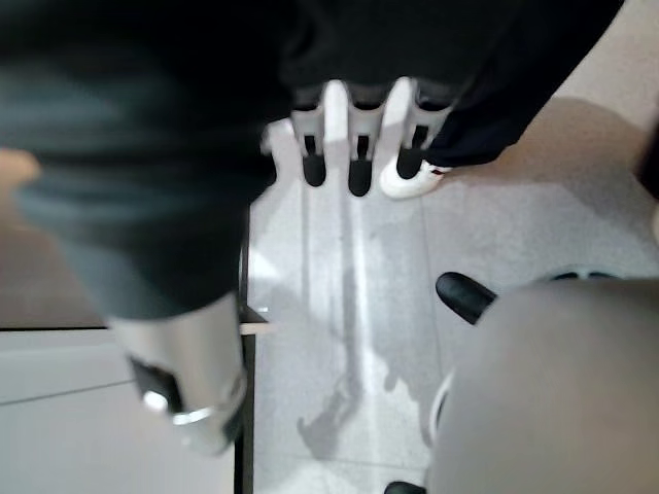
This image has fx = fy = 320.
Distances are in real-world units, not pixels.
dist the spot at (524, 267) to the spot at (331, 368) = 40.6cm
the spot at (283, 468)–the spot at (382, 101) distance = 76.6cm
camera-to-spot at (331, 368) distance = 67.1cm
camera range to the spot at (382, 101) = 10.2cm
